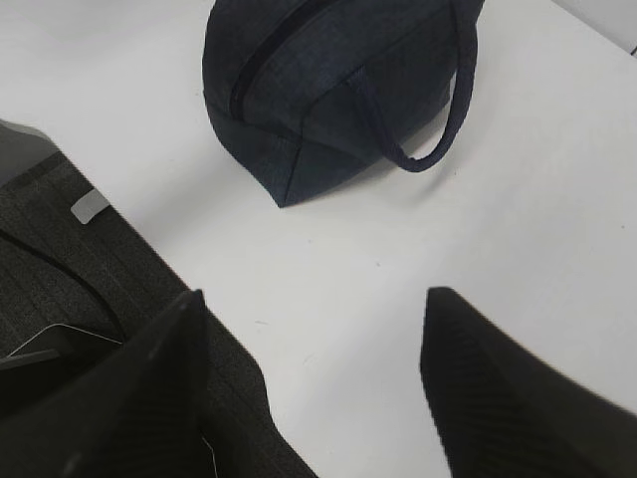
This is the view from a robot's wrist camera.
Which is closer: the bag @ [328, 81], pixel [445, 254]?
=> The bag @ [328, 81]
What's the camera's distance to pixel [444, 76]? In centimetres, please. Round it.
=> 43 cm
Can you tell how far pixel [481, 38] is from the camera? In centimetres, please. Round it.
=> 59 cm
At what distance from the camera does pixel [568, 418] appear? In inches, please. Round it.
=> 3 in
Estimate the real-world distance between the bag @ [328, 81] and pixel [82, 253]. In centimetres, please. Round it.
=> 108 cm
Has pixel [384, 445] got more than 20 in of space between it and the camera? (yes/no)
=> No
